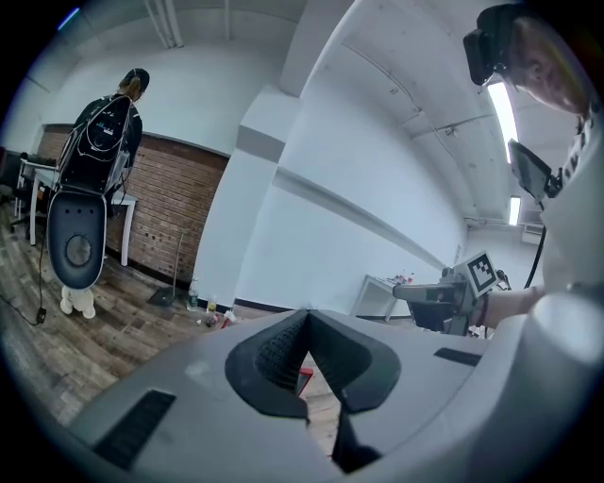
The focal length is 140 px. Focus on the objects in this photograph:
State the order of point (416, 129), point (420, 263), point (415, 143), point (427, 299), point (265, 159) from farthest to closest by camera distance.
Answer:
point (420, 263), point (415, 143), point (416, 129), point (265, 159), point (427, 299)

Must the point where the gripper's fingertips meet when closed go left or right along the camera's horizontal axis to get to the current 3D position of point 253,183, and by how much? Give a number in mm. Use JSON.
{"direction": "left", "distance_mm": 456}

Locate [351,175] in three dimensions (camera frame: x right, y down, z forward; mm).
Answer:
(500, -720, 1446)

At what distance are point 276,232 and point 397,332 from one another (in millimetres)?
1415

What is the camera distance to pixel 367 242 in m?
1.84

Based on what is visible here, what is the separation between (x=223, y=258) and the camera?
3.727 feet

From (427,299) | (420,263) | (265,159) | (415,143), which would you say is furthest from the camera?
(420,263)

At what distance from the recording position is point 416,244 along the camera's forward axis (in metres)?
2.07

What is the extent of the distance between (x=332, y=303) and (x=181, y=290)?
1783 millimetres

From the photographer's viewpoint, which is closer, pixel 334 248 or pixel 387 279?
pixel 334 248

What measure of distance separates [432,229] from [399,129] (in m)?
1.85

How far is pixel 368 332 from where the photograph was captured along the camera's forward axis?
67mm

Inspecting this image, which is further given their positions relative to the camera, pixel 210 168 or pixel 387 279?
pixel 387 279

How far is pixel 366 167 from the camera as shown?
1.49m

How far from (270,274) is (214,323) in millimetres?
709

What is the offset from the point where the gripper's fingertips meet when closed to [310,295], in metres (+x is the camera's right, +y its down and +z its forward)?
(0.043, 0.603, 1.554)

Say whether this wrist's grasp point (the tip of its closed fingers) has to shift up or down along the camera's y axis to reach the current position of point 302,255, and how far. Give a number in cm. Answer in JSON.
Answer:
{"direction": "down", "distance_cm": 9.6}

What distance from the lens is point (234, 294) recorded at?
1208 millimetres

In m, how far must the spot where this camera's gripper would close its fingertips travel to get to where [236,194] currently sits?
1.24

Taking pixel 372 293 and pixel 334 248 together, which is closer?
pixel 334 248

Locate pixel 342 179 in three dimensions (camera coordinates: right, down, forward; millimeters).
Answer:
(382, -654, 1415)

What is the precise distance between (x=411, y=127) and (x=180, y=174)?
10.030 feet

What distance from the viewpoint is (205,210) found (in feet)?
3.93

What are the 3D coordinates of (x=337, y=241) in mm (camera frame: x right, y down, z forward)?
(375, 5, 1673)

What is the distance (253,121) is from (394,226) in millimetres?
2005

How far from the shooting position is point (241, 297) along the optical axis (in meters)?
1.40

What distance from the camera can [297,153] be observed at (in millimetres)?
1230
